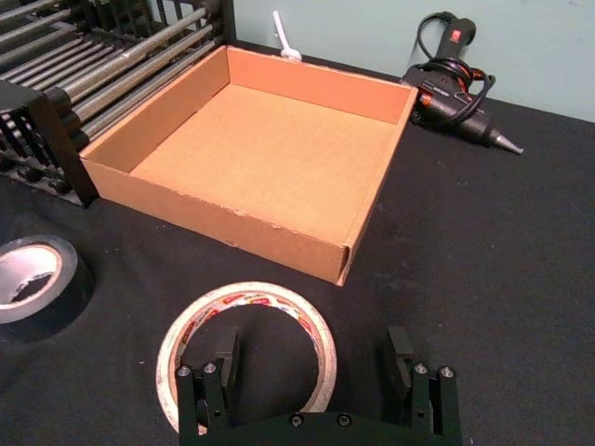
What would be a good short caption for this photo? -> Open box and tape rolls on a workbench
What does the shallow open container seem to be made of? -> Brown cardboard
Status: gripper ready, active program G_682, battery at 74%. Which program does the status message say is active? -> G_682
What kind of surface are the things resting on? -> They are resting on a flat black surface in front of a pale wall.
Which is nearer to the camera, would you say: the white tape at [251, 293] or the glue gun at [456, 98]? -> the white tape
Checking: how far is the silver tape at [33, 283] from my camera right now? -> approximately 228 millimeters
